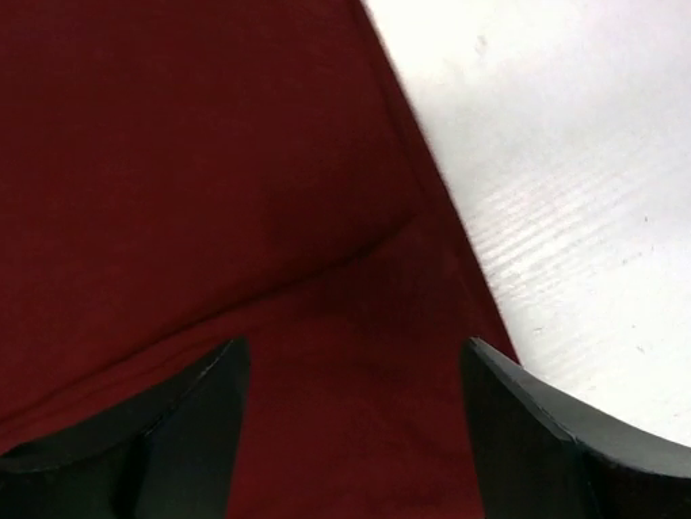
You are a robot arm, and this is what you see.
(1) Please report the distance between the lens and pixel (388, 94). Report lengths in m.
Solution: 0.173
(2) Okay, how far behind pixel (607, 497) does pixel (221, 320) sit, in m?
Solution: 0.134
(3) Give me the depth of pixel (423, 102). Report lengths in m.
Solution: 0.174
